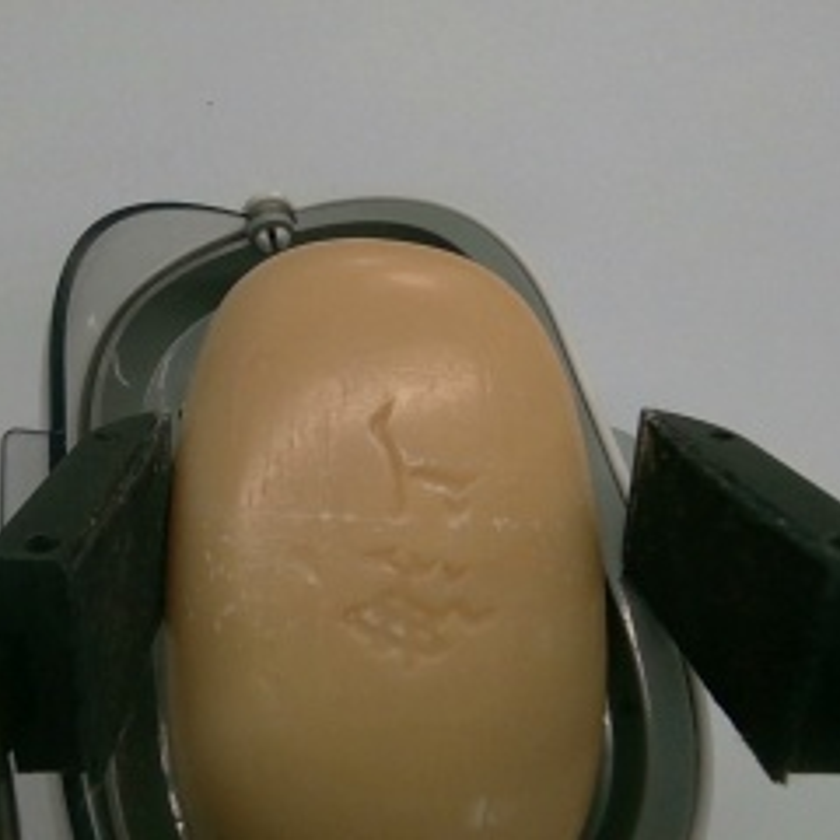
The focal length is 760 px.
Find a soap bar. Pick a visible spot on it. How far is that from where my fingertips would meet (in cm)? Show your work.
Where the fingertips would meet: pixel (387, 470), depth ≈ 11.4 cm
Soap bar: pixel (386, 579), depth ≈ 8.1 cm
Ahead = object depth - fingertip depth = 8.1 - 11.4 = -3.3 cm
Right of the fingertips ≈ -0.3 cm
Down from the fingertips ≈ 0.9 cm
Straight-line distance = sqrt(ahead^2 + right^2 + down^2) = sqrt((-3.3)^2 + (-0.3)^2 + 0.9^2) = 3.4 cm
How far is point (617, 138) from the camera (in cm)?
23.4
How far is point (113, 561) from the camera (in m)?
0.075
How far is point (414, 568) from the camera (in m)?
0.081
